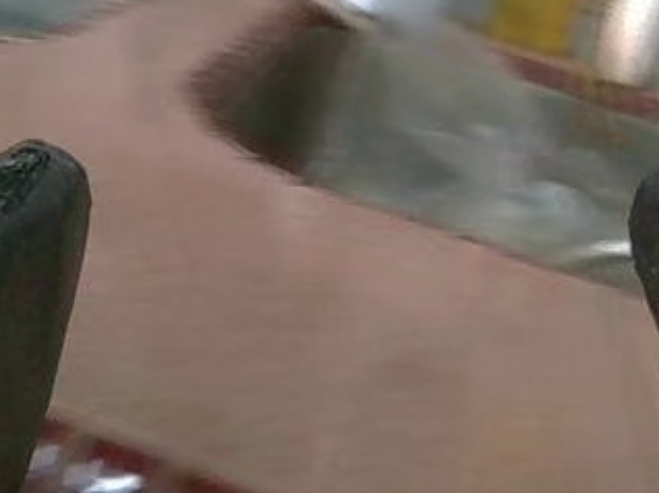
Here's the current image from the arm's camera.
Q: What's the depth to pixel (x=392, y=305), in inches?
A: approx. 9.5 in
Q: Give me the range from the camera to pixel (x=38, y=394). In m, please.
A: approx. 0.087 m
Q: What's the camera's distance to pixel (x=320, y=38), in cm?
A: approx. 55.4 cm
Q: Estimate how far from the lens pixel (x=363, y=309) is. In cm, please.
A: approx. 23.5 cm
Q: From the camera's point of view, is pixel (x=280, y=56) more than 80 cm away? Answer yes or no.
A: no
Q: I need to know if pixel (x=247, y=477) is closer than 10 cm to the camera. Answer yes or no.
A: no
